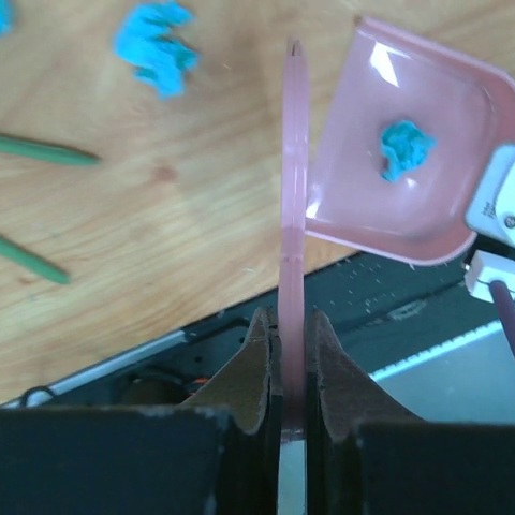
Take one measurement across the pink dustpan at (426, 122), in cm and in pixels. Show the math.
Actual size ≈ 14.6 cm
Opposite edges: (381, 254), (451, 50)
Size in pixels = √((451 - 381)² + (254 - 50)²) = 216 px
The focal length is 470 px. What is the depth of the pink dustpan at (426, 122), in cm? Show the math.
Depth = focal length · actual size / size in pixels = 470 · 14.6 / 216 = 31.8 cm
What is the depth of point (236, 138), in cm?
30.9
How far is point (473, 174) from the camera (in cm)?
34.4
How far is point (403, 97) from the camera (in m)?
0.31
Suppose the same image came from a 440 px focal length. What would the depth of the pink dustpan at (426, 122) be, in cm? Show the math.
Depth = focal length · actual size / size in pixels = 440 · 14.6 / 216 = 29.7 cm
